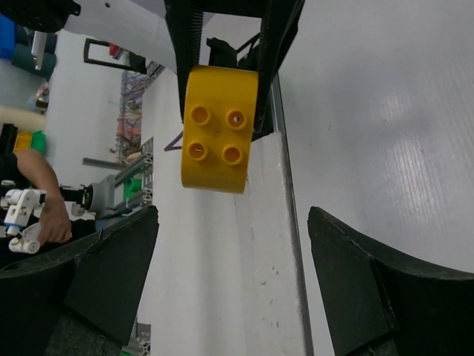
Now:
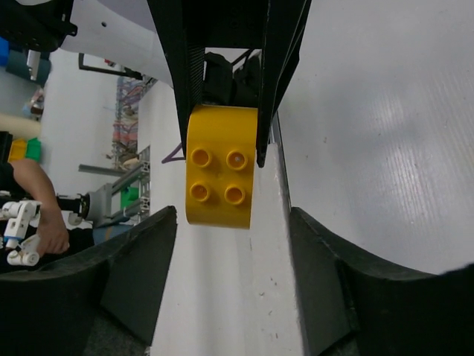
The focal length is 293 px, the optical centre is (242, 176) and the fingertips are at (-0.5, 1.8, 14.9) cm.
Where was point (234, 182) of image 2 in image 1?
[233, 142]
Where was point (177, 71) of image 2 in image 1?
[178, 26]
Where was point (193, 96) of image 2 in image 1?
[194, 54]
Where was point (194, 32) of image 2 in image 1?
out of view
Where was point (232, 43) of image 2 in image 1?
[231, 9]
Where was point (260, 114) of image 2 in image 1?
[261, 76]
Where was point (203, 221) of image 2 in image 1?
[199, 184]
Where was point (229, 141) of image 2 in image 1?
[229, 100]
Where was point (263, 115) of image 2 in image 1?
[263, 77]
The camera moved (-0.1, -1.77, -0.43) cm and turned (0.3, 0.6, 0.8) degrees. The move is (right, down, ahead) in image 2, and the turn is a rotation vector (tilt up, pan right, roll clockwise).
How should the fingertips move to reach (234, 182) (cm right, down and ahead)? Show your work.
Match in image 1: (233, 142)
Lens distortion: small
Without the rotation = (233, 142) rotated by (-0.3, -0.6, -0.8) degrees = (229, 144)
Shift in y = 144 - 182 = -38 px
Pixels from centre = 144 - 176 = -32 px
Depth = (focal length * move down - pixels from centre * move ahead) / shift = (293 * (-1.77) - (-32) * (-0.43)) / (-38) = (-518.61 - 13.76) / (-38) = -532.37 / (-38) = 14.0 cm
Right of the camera = (x - centre x) * depth / focal length = (234 - 242) * 14.0 / 293 = -0.4 cm
Down from the camera = (y - centre y) * depth / focal length = (182 - 176) * 14.0 / 293 = 0.3 cm
Offset = (right, down, depth) - fingertips = (-0.4, 0.3, 14.0) - (-0.5, 1.8, 14.9) = (0.1, -1.5, -0.9) cm
Would the fingertips close on that exact spot? maybe
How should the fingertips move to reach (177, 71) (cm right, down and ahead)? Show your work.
Match in image 1: (178, 26)
Lens distortion: small
Without the rotation = (178, 26) rotated by (-0.3, -0.6, -0.8) degrees = (173, 29)
Shift in y = 29 - 71 = -42 px
Pixels from centre = 29 - 176 = -147 px
Depth = (focal length * move down - pixels from centre * move ahead) / shift = (293 * (-1.77) - (-147) * (-0.43)) / (-42) = (-518.61 - 63.21) / (-42) = -581.82 / (-42) = 13.9 cm
Right of the camera = (x - centre x) * depth / focal length = (177 - 242) * 13.9 / 293 = -3.1 cm
Down from the camera = (y - centre y) * depth / focal length = (71 - 176) * 13.9 / 293 = -5.0 cm
Offset = (right, down, depth) - fingertips = (-3.1, -5.0, 13.9) - (-0.5, 1.8, 14.9) = (-2.6, -6.8, -1.0) cm
Would the fingertips close on that exact spot? no
